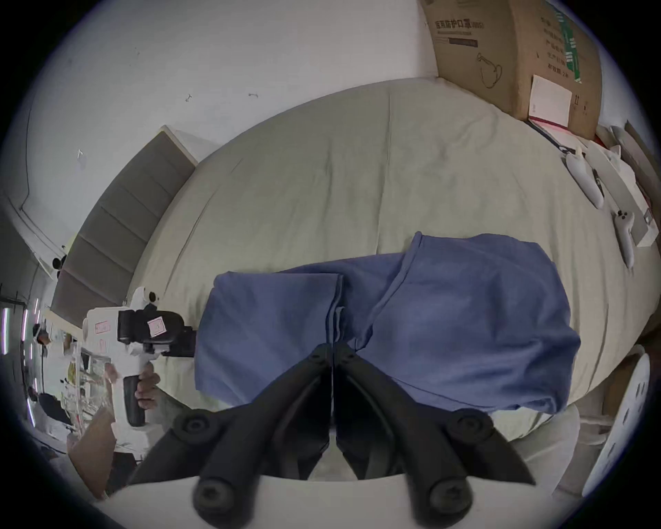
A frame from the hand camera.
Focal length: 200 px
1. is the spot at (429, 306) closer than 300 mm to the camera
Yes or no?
Yes.
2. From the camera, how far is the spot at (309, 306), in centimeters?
Around 19.9 cm.
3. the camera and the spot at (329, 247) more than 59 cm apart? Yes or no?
No.
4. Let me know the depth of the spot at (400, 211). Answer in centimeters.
I'd say 23.5 cm.
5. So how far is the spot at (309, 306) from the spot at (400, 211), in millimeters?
That's roughly 162 mm.
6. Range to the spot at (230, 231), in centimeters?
It's roughly 35.2 cm from the lens.
